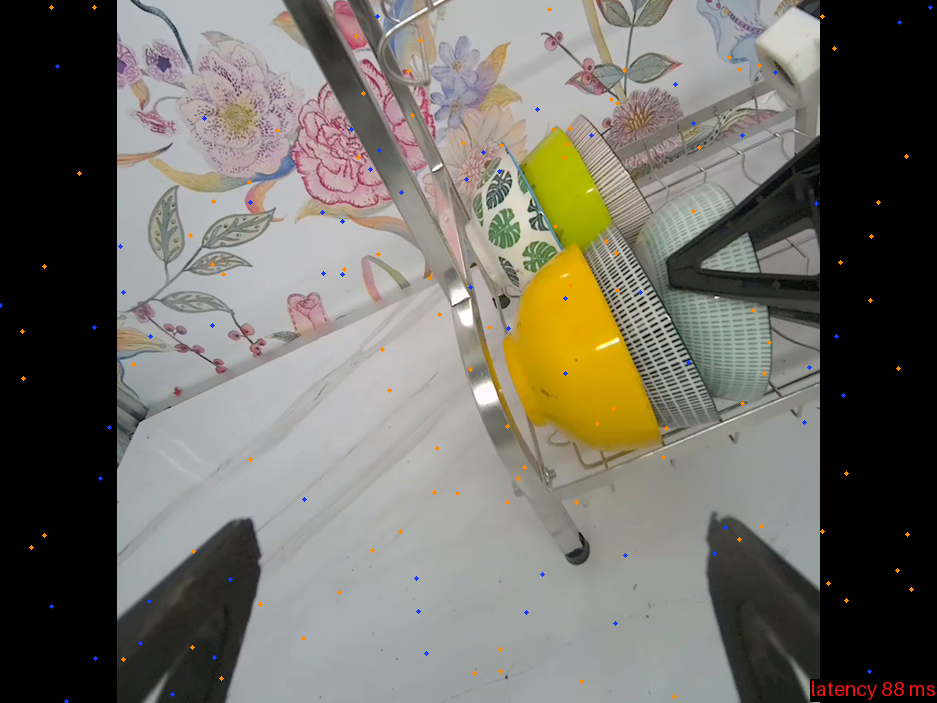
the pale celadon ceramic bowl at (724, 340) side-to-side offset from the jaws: right: 111 millimeters
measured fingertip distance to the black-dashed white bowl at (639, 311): 143 millimeters
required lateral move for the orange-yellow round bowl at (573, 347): right
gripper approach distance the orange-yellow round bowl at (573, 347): 121 millimeters
